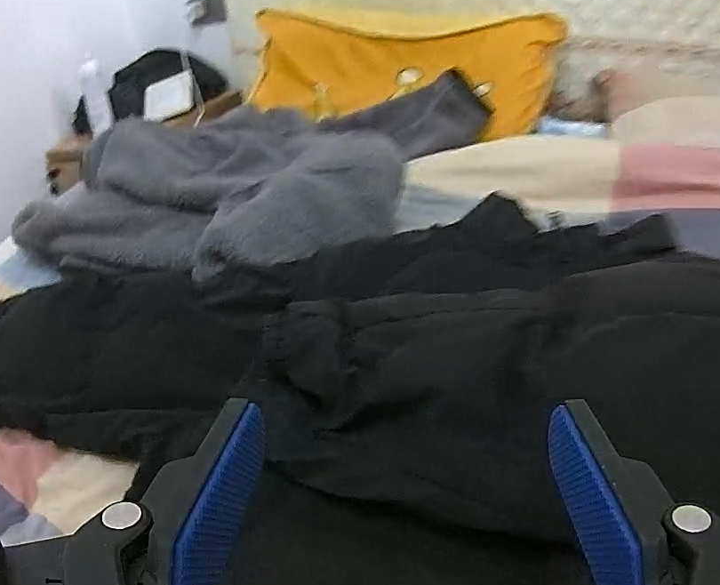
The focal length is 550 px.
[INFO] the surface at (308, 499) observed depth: 304 mm
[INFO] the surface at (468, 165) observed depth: 684 mm
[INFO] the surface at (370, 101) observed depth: 962 mm
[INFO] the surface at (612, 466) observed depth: 87 mm
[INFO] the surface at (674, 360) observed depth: 238 mm
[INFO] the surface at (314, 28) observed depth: 1014 mm
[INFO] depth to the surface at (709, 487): 208 mm
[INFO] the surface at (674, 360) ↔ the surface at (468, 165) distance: 489 mm
